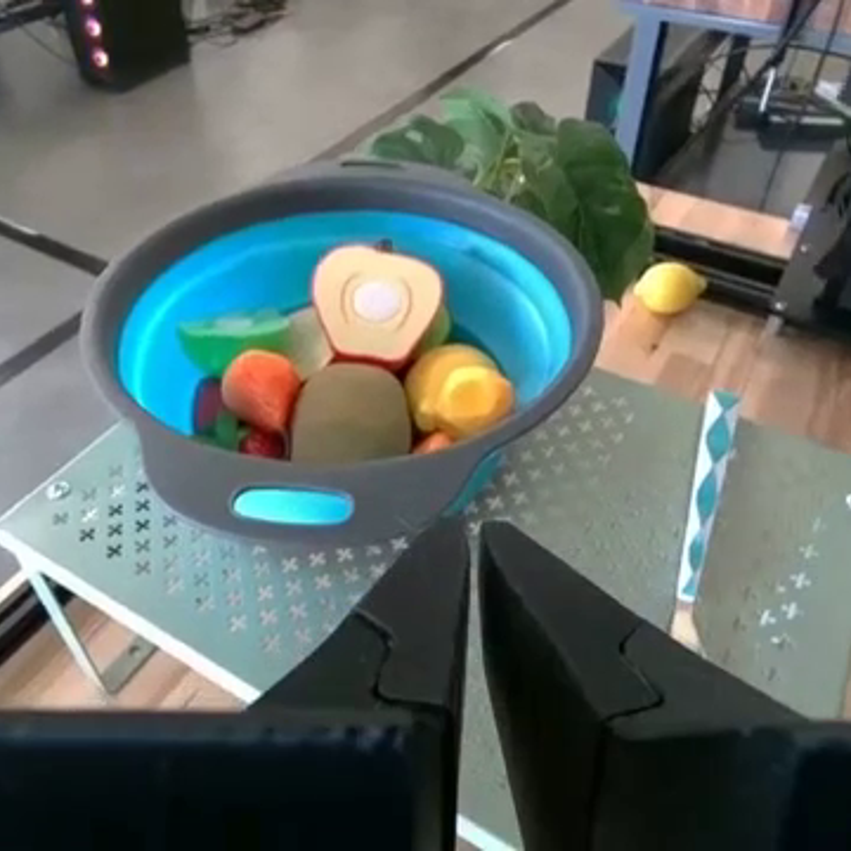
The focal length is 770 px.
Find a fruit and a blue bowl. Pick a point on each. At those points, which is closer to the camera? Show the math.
Fruit: at (258, 388), depth ≈ 30.0 cm
Blue bowl: at (228, 261), depth ≈ 35.3 cm
Comparison: 30.0 < 35.3
Answer: fruit
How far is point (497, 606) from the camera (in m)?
0.089
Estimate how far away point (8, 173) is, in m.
2.743
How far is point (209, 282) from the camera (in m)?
0.346
